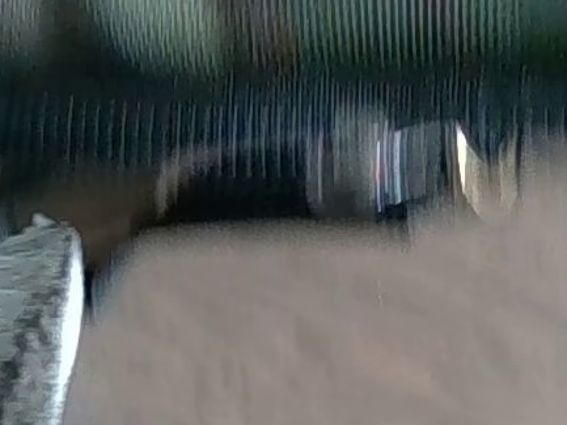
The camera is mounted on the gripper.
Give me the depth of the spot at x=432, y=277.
0.296 meters
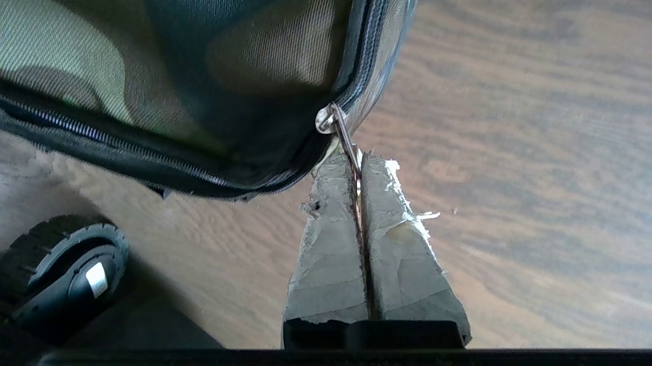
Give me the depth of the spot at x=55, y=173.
0.461 meters
